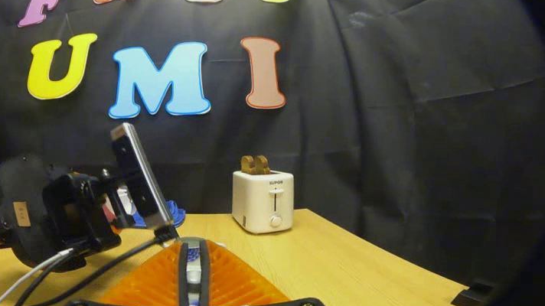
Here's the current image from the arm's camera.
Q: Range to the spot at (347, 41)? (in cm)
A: 88.5 cm.
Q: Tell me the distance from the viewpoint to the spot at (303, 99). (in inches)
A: 35.7 in.
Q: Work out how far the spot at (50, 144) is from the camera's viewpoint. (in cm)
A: 58.5 cm.
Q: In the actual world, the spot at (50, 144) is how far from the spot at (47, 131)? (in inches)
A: 2.2 in.
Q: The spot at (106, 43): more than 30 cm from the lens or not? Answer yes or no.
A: Yes.
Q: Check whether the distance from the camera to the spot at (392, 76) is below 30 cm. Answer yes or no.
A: No.
